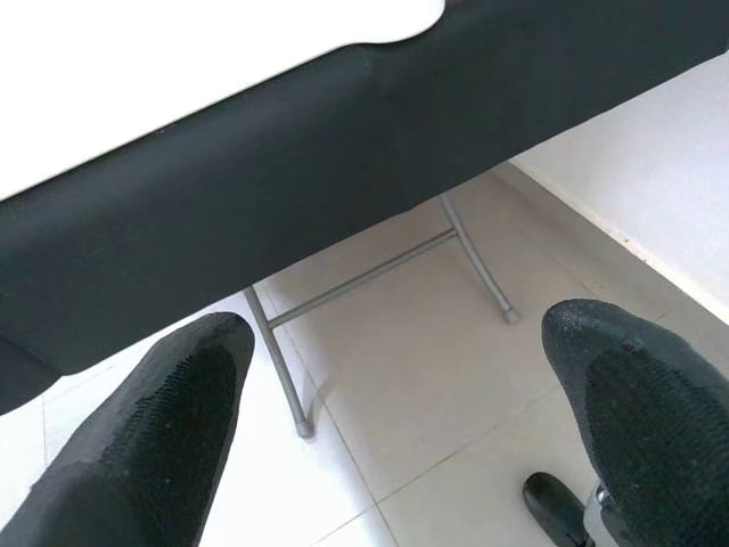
**Question:** Can you tell how far the spot at pixel 195,489 is from the camera?
**Answer:** about 7.2 centimetres

**Question:** closer to camera: the spot at pixel 623,55 or the spot at pixel 501,331?
**Answer:** the spot at pixel 623,55

**Question:** Please identify which of the spot at pixel 383,88 and the spot at pixel 130,478 is nearest the camera.
**Answer:** the spot at pixel 130,478

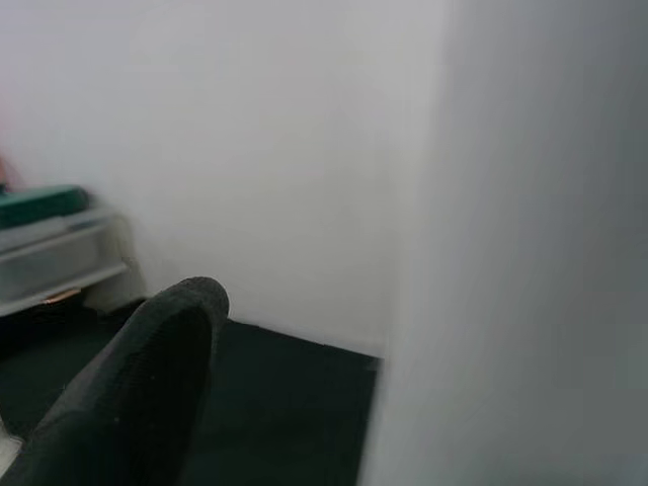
**Question:** Can you tell how far the spot at pixel 226,181 is from the camera?
**Answer:** about 77.9 centimetres

**Question:** closer to camera: the spot at pixel 287,307 or the spot at pixel 186,332?
**Answer:** the spot at pixel 186,332

**Question:** Please identify which of the spot at pixel 139,447 and the spot at pixel 81,207 is nearest the camera.
**Answer:** the spot at pixel 139,447

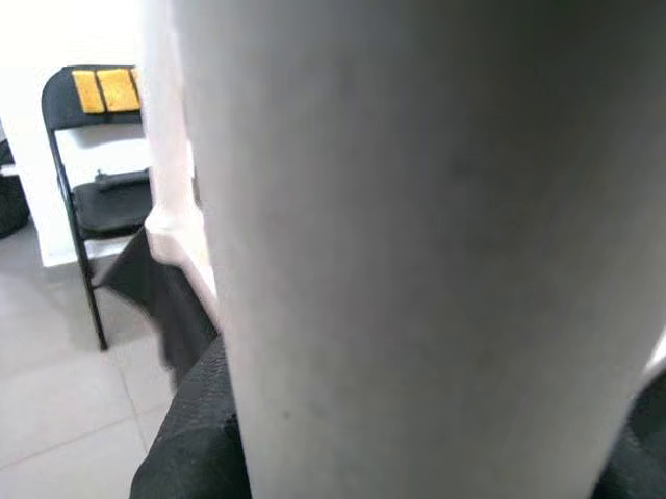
**Question:** Can you tell how far the spot at pixel 458,99 is from the camera?
**Answer:** about 4.3 centimetres

